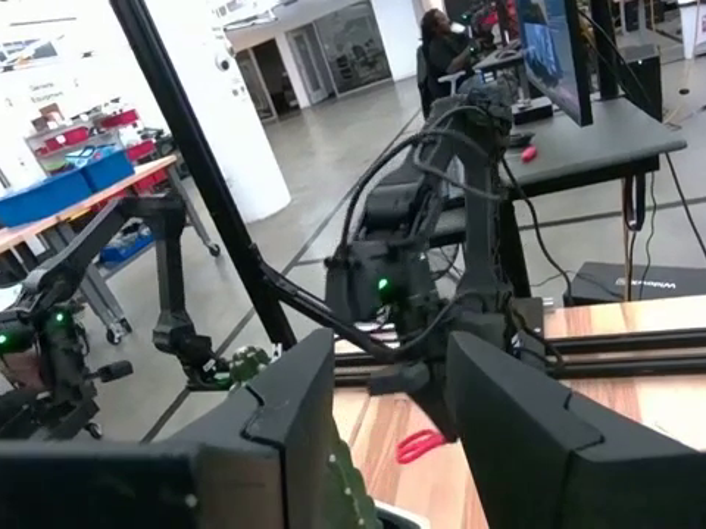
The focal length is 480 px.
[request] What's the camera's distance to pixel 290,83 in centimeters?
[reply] About 601 centimetres.
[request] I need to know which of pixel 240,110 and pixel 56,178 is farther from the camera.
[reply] Pixel 240,110 is the more distant one.
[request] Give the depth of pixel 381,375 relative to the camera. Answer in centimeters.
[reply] Its depth is about 46 centimetres.
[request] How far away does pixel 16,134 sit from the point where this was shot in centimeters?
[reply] 477 centimetres or so.
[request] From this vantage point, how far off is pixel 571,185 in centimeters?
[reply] Looks like 105 centimetres.
